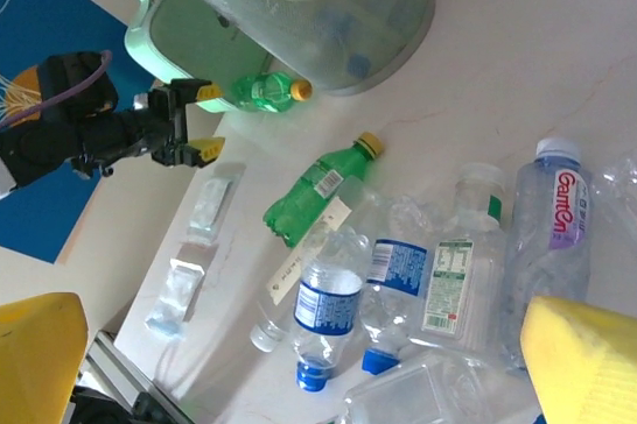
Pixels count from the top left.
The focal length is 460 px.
Between the green bottle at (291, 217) and the blue cap at (376, 362), the one closer to the gripper's fingertips is the blue cap.
In this photo, the way the white cap at (558, 147) must go, left or right, to reach the green bottle is left.
The way the green bottle must go, vertically in the frame, to land at the white cap at (558, 147) is up.
